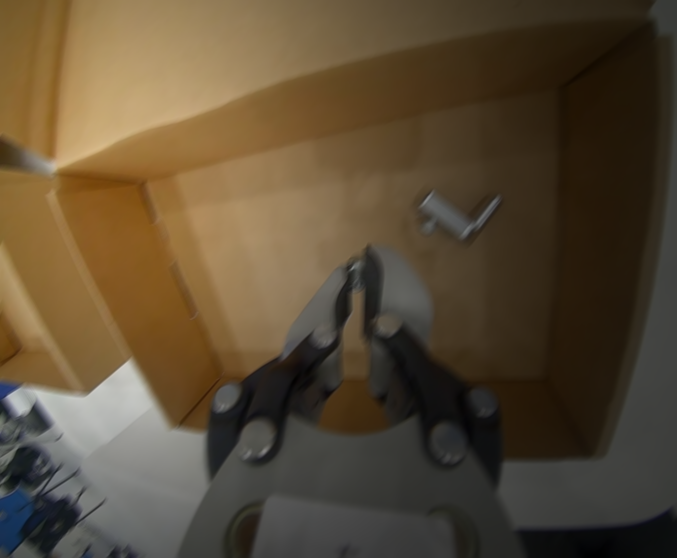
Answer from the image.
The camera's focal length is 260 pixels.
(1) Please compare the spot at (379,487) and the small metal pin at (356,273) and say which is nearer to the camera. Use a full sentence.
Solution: From the camera's viewpoint, the closer of the spot at (379,487) and the small metal pin at (356,273) is the spot at (379,487).
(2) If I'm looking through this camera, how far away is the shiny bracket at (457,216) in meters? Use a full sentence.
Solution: The distance from the camera to the shiny bracket at (457,216) is 0.142 m.
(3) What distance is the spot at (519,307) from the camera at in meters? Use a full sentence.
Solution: By my estimate, the spot at (519,307) is 0.175 m from the camera.
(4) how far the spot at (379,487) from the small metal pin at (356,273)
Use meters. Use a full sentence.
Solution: distance from the spot at (379,487) to the small metal pin at (356,273) is roughly 0.085 m
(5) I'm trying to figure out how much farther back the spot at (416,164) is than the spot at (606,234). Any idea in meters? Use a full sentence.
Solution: In this image, the spot at (416,164) is behind the spot at (606,234) by roughly 0.043 m.
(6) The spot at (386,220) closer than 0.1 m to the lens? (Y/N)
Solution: N
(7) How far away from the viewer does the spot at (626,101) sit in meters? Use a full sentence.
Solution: The distance between the lens and the spot at (626,101) is 0.089 m.
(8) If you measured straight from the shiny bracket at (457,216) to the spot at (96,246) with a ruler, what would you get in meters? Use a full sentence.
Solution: The distance from the shiny bracket at (457,216) to the spot at (96,246) is 0.244 m.
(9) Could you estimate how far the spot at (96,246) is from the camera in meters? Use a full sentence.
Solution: Seen from the camera, the spot at (96,246) lies at a depth of 0.179 m.
